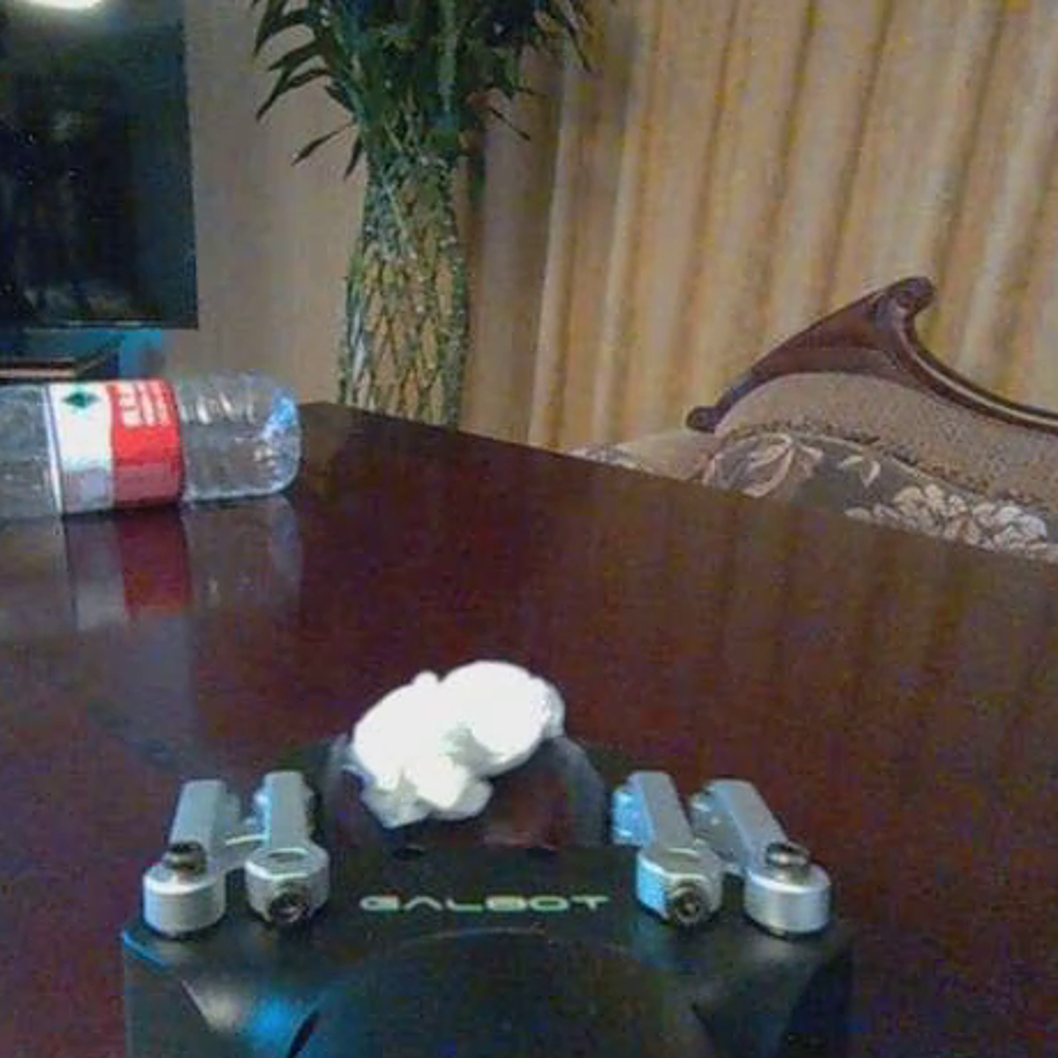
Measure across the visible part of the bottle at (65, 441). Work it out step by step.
Physical size ≈ 5.9 cm
Opposite edges: (62, 385), (69, 512)
Apparent size = √((69 − 62)² + (512 − 385)²) = 127 px
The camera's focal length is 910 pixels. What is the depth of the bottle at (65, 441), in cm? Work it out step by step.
Distance = focal length × physical size / apparent size = 910 × 5.9 / 127 = 42.3 cm
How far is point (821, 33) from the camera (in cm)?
192.8
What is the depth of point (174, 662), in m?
0.30
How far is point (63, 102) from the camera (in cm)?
207.6
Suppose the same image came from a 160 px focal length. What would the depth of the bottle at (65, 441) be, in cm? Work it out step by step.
Distance = focal length × physical size / apparent size = 160 × 5.9 / 127 = 7.4 cm
